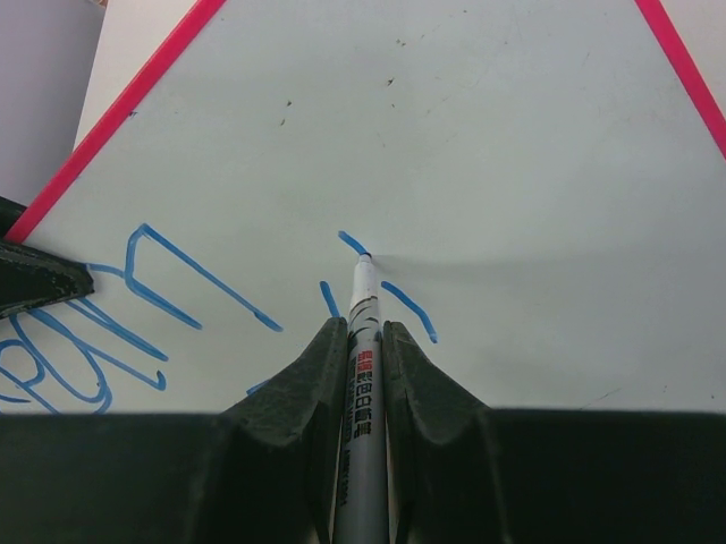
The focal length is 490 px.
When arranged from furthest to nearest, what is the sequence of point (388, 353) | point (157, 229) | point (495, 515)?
point (157, 229) > point (388, 353) > point (495, 515)

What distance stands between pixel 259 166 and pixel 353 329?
6.8 centimetres

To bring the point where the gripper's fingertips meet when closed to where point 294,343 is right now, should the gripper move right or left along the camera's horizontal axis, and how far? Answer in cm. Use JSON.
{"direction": "left", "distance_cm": 2.8}

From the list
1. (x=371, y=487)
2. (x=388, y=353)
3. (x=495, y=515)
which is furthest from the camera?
(x=388, y=353)

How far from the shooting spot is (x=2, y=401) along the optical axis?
0.676 feet

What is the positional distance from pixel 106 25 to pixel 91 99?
101 mm

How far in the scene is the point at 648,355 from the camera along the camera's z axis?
0.213m

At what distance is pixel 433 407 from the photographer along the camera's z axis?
8.2 cm

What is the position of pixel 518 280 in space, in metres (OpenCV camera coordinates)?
(0.061, 0.003, 0.193)

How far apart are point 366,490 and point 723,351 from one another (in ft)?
0.669

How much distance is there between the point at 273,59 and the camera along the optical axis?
15.3 centimetres

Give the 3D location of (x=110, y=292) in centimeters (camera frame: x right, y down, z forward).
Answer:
(-9.5, 0.8, 18.6)

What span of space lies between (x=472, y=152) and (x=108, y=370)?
0.545 ft

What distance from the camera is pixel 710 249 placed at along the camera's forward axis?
192 millimetres

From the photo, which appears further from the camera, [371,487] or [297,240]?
[297,240]

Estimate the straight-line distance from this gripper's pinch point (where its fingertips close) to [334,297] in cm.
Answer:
4.4

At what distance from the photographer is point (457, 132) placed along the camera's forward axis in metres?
0.166

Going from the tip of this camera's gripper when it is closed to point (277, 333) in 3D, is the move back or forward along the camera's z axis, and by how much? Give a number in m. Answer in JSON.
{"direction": "forward", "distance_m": 0.048}

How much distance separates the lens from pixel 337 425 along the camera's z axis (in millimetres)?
93

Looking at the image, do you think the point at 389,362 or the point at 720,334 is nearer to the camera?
the point at 389,362

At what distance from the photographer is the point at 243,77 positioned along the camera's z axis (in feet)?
0.508

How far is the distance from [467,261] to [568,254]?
4.0 centimetres

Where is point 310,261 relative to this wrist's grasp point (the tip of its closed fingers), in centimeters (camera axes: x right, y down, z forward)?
(-2.0, -2.2, 3.5)

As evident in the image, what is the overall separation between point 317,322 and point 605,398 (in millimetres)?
137

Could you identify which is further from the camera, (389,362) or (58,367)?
(58,367)

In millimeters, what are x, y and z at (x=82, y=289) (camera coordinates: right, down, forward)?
(-103, 6, 182)

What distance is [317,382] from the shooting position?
9.4cm
